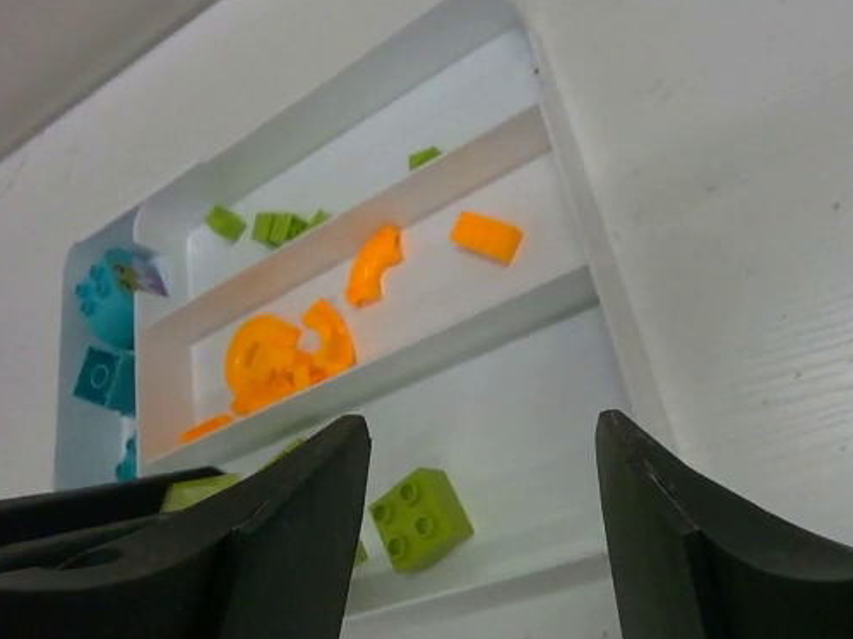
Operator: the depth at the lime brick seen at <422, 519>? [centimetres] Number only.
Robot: 27.6
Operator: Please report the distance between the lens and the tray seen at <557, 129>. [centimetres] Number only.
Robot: 28.9
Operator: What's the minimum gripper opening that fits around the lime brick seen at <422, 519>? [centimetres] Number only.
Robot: 3.6
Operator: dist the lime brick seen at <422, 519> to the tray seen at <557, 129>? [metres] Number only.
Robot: 0.173
